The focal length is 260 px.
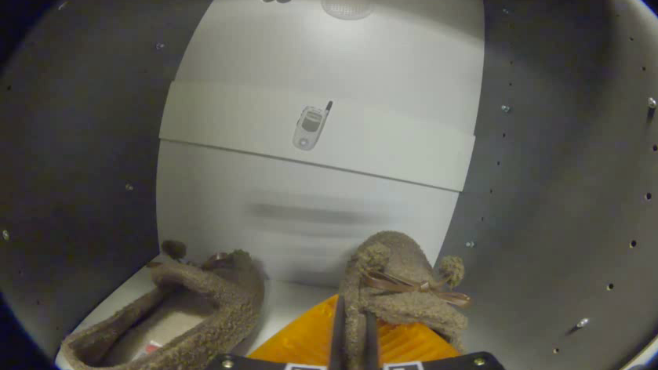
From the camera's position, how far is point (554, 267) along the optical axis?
4.40 inches

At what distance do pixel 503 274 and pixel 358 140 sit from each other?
0.653ft

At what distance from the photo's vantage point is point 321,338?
9.1 centimetres

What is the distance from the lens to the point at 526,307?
0.123 meters

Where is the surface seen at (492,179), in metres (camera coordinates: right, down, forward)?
(0.155, -0.007, 0.211)

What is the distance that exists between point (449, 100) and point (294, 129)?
0.174 meters

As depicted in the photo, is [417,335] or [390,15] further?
[390,15]

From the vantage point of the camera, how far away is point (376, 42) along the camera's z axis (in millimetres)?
240

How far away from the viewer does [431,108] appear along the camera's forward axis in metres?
0.253

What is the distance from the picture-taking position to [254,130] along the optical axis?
0.823 feet

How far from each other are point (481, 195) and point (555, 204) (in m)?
0.097

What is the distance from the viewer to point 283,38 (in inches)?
9.25

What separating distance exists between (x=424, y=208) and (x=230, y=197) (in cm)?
21.3

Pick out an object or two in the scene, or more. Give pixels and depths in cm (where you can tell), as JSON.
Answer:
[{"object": "thin ribbon bow", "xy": [423, 286]}, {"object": "white back panel", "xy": [321, 139], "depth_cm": 25.5}, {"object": "shoe cabinet", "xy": [288, 295], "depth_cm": 25.0}]

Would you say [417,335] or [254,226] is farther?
[254,226]

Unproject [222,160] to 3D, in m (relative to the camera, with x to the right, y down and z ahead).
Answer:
(-0.113, -0.030, 0.255)

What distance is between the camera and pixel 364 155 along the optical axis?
25.9 centimetres

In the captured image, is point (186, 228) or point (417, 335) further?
point (186, 228)
